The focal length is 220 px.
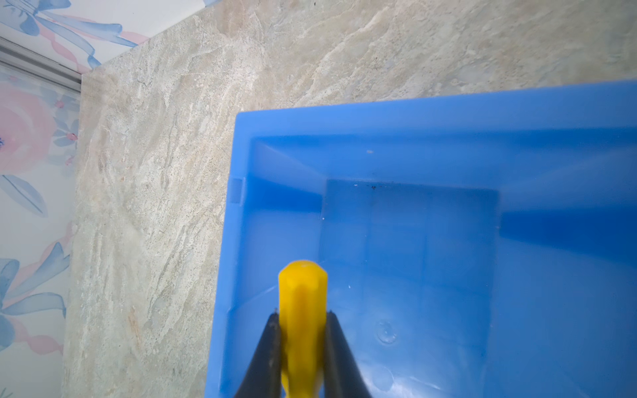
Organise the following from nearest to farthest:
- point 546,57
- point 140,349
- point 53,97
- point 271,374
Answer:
point 271,374, point 546,57, point 140,349, point 53,97

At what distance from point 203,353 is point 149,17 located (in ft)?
1.401

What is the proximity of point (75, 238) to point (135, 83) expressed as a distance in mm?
277

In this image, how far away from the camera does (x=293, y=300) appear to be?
0.256 feet

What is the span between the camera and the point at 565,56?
141mm

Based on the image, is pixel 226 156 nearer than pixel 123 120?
Yes

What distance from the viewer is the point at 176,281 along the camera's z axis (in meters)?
0.280

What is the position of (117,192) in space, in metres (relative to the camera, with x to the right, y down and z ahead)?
(-0.283, -0.008, 0.343)

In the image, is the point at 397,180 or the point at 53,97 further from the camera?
the point at 53,97

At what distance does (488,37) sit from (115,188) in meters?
0.471

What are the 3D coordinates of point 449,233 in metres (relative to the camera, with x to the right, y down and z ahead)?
(0.108, 0.024, 0.164)

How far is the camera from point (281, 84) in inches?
9.16

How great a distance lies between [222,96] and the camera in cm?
26.7

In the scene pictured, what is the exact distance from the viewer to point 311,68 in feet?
0.720

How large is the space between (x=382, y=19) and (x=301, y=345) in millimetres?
235

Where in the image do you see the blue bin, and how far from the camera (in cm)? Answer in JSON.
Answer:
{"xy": [413, 117], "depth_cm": 8.5}

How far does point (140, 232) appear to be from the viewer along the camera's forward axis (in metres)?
0.315

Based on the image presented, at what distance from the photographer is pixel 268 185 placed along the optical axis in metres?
0.129

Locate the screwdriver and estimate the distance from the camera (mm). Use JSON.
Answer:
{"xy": [303, 289], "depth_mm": 78}
